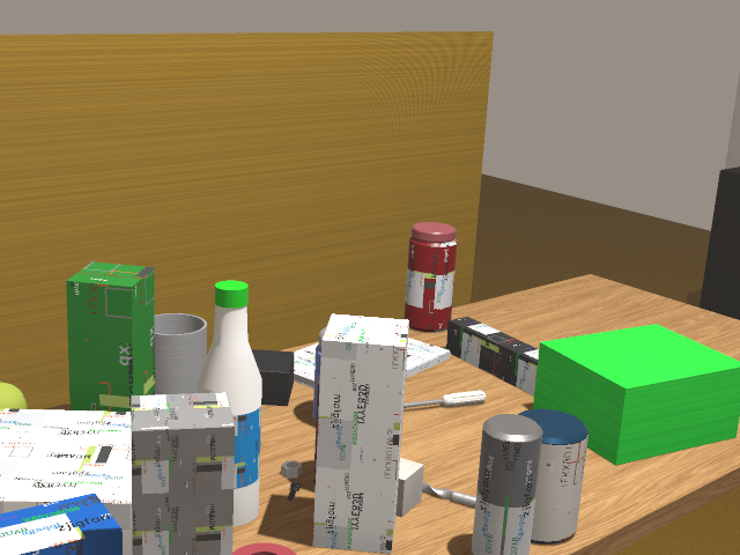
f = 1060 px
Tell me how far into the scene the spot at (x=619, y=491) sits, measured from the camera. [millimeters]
In this image, the depth of the spot at (x=619, y=491) is roughly 1118 millimetres.

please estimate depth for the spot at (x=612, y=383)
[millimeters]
The spot at (x=612, y=383) is at a depth of 1168 millimetres.

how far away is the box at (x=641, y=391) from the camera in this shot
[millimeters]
Along the camera's viewing axis, the box at (x=641, y=391) is 1162 millimetres out.

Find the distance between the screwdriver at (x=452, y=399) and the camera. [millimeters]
From the viewpoint of this photo, the screwdriver at (x=452, y=399) is 1300 millimetres away.

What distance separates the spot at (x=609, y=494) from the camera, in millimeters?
The spot at (x=609, y=494) appears at a camera distance of 1112 millimetres.

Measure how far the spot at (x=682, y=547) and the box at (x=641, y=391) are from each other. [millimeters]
The segment joining the spot at (x=682, y=547) and the box at (x=641, y=391) has a length of 1600 millimetres.

